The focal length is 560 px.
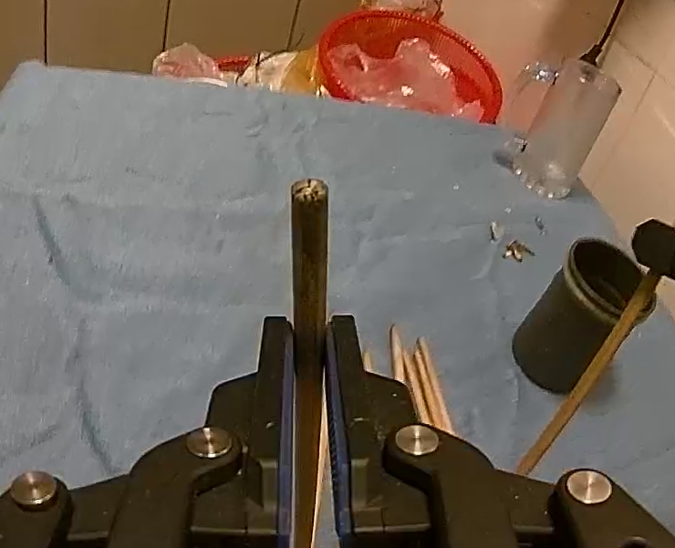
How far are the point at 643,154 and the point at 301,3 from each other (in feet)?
3.542

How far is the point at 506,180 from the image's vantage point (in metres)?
0.624

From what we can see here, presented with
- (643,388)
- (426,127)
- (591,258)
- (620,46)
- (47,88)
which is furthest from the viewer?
(620,46)

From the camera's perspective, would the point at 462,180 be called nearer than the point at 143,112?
No

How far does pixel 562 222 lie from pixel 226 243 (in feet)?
1.237

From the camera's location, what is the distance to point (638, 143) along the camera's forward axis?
0.704m

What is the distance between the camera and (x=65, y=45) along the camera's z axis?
1.392 metres

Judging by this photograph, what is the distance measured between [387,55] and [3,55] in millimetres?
1174

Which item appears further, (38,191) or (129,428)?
(38,191)

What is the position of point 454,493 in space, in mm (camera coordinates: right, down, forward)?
(16, 30, 71)

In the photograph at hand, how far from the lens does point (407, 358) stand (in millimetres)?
404

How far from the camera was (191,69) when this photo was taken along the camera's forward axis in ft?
3.042

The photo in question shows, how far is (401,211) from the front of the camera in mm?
529

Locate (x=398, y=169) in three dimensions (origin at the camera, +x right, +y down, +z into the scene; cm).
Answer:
(6.4, -10.9, 57.8)

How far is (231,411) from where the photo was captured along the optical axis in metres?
0.092

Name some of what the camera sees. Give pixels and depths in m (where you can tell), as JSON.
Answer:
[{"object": "blue cloth", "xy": [135, 257], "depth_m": 0.399}, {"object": "glass mug", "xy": [565, 129]}, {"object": "red basket", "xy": [410, 61]}, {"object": "dark wooden chopstick", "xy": [308, 248], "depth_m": 0.106}, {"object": "black cup", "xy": [575, 330], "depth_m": 0.377}]

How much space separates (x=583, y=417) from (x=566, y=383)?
0.033m

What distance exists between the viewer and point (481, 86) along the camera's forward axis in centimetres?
95.2
